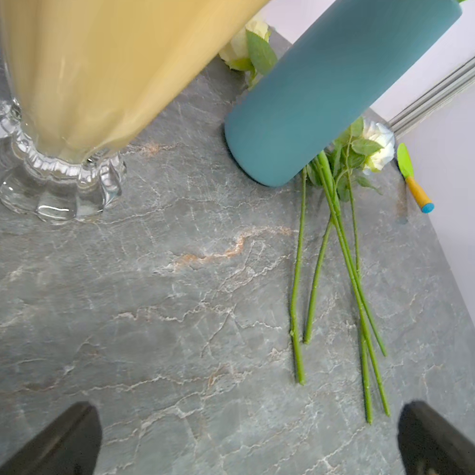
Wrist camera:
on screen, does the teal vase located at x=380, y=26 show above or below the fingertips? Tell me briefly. In the picture, the teal vase located at x=380, y=26 is above the fingertips.
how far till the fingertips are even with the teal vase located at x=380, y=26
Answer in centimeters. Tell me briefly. Roughly 22.1 centimetres ahead of the tips.
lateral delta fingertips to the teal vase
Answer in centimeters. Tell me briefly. About 10.3 centimetres to the right.
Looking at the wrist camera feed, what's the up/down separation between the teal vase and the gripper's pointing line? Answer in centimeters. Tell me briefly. The teal vase is 11.2 centimetres up.
